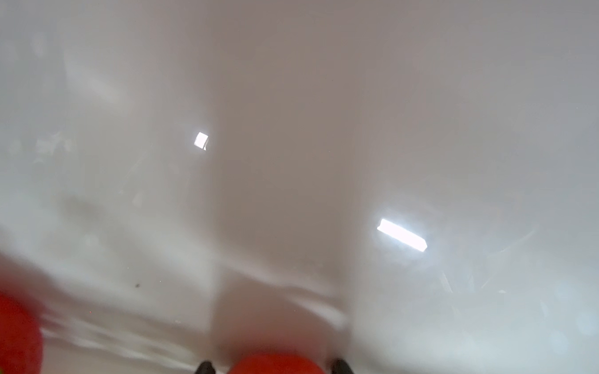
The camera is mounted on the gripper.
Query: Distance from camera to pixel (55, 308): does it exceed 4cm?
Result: Yes
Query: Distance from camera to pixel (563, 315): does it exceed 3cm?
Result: Yes
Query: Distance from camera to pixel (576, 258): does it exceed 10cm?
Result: No
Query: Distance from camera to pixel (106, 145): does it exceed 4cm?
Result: Yes
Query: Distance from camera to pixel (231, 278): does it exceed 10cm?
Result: No
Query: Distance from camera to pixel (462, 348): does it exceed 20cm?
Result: No
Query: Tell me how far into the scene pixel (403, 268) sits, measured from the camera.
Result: It's roughly 6.8cm from the lens.
